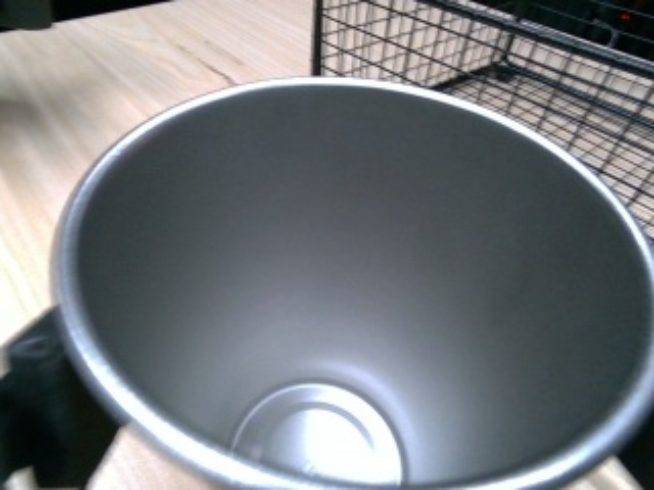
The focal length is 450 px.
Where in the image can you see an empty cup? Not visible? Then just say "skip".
(x=358, y=276)
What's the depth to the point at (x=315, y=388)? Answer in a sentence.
It's about 0.127 metres away.
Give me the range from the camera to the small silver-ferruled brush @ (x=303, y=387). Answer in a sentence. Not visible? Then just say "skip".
skip
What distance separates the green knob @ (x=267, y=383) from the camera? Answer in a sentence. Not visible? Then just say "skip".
skip
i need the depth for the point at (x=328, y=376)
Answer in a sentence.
I'd say 0.127 metres.
